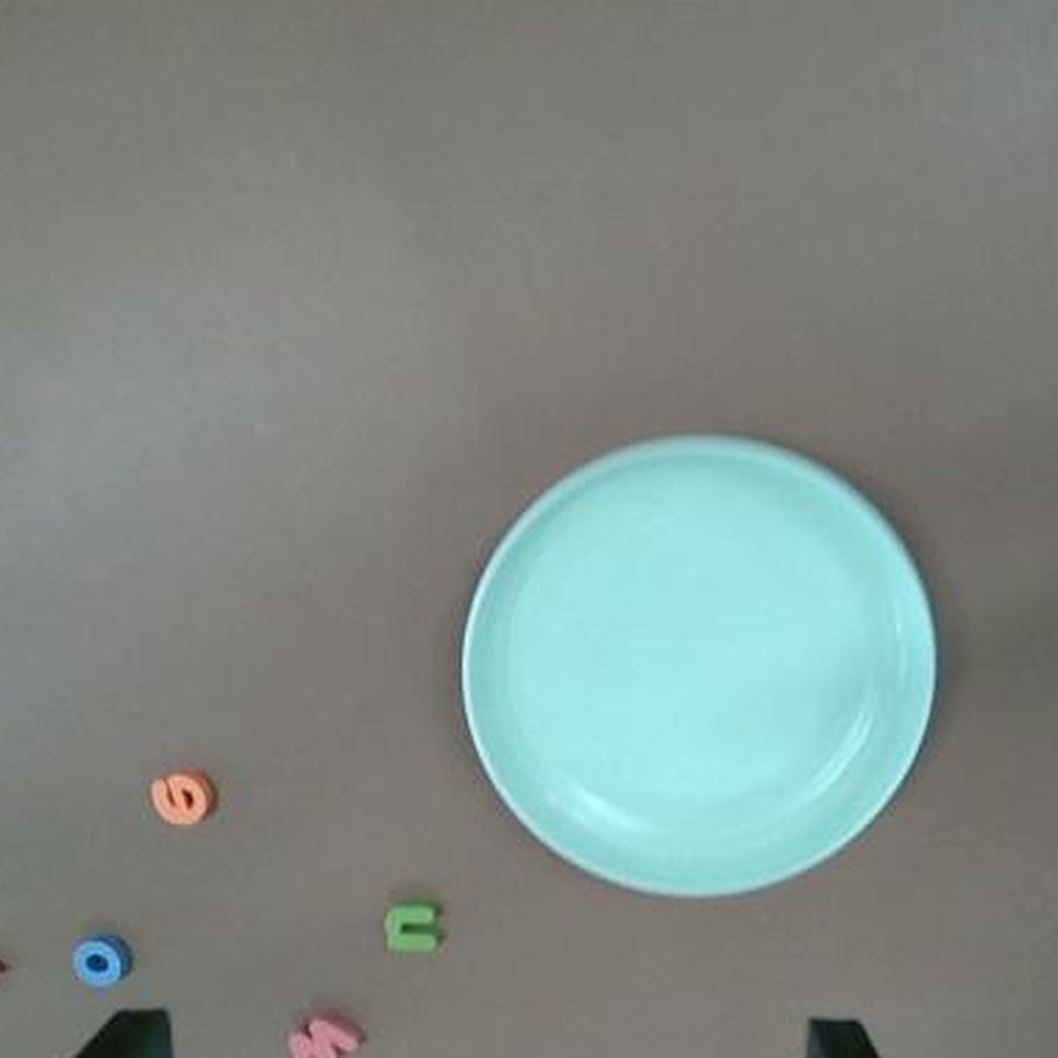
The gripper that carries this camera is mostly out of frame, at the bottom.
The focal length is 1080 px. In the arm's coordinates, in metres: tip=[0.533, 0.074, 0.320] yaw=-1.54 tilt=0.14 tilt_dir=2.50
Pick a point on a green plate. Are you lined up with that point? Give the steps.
Green plate: at (703, 664)
Going straight down, the gripper lands at: (598, 625)
Error right in the picture ≈ 0.045 m
Error up in the picture ≈ -0.017 m
Picture right, in the arm's axes = (cos(yaw), sin(yaw)) = (cos(-1.54), sin(-1.54)) = (0.031, -1.000)
Picture up, in the arm's axes = (-sin(yaw), cos(yaw)) = (1.000, 0.031)
Move = error right × picture right + error up × picture up = 0.045 × (0.031, -1.000) + (-0.017) × (1.000, 0.031) = (-0.016, -0.046) m
Target = tip + move = (0.533, 0.074) + (-0.016, -0.046) = (0.517, 0.028) m
Distance to move = √((-0.016)² + (-0.046)²) = 0.049 m
Lined up (within 0.02 m)? 0.049 ≥ 0.02, so no
